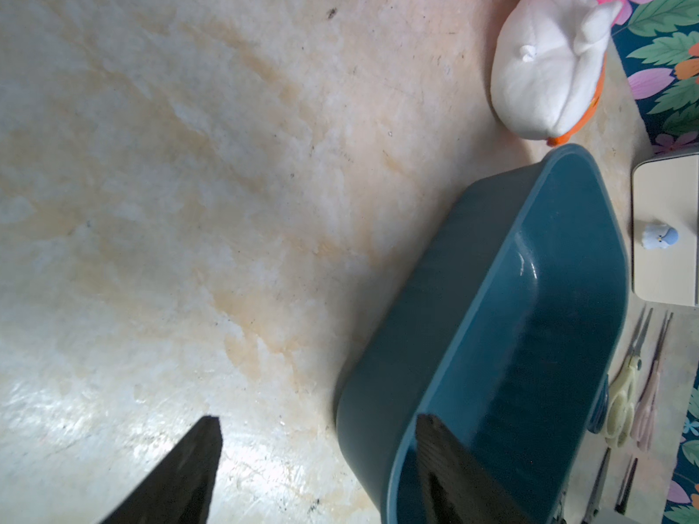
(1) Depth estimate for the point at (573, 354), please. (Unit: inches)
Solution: roughly 10.1 inches
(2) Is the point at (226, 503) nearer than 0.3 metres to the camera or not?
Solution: yep
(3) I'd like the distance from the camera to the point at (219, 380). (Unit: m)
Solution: roughly 0.145 metres
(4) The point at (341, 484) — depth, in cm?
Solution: roughly 19.0 centimetres
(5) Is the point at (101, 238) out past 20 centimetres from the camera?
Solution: nope
